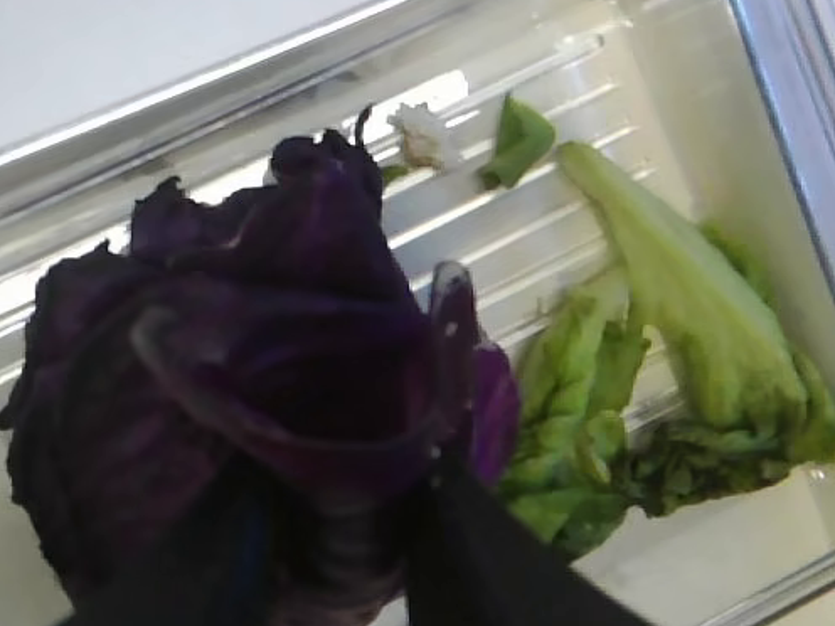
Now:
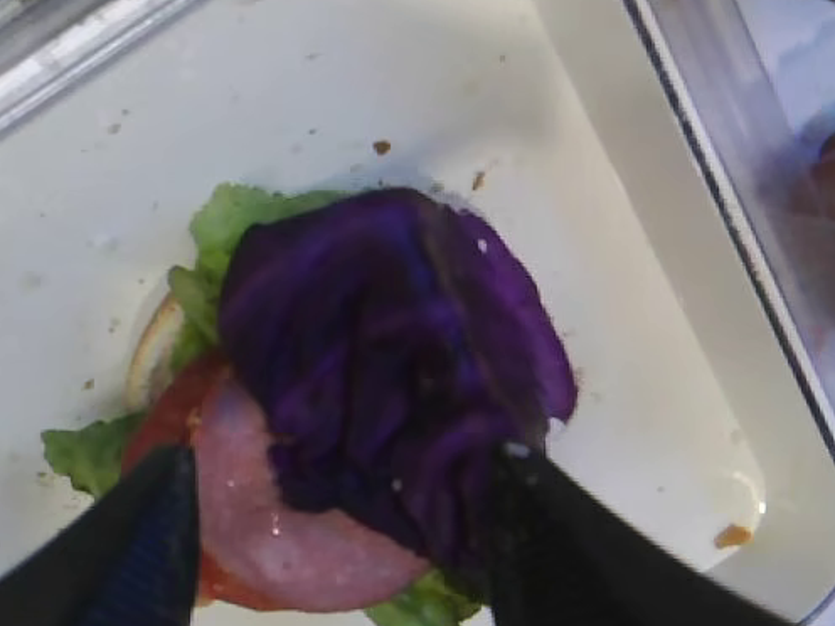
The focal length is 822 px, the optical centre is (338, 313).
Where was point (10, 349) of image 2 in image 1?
out of view
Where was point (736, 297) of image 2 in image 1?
out of view
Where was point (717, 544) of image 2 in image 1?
out of view
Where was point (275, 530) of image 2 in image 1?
out of view
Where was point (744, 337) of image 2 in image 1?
out of view
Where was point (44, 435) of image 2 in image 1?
out of view
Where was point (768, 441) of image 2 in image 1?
out of view
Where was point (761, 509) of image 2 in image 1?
out of view
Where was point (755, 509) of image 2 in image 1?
out of view
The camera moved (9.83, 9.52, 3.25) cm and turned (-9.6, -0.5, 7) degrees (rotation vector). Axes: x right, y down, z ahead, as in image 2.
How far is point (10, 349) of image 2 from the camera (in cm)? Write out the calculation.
Match in image 1: out of view, so can't triangulate
Depth by eye ≈ 19.5 cm
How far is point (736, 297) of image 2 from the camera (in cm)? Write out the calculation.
Match in image 1: out of view, so can't triangulate
Depth by eye ≈ 20.2 cm
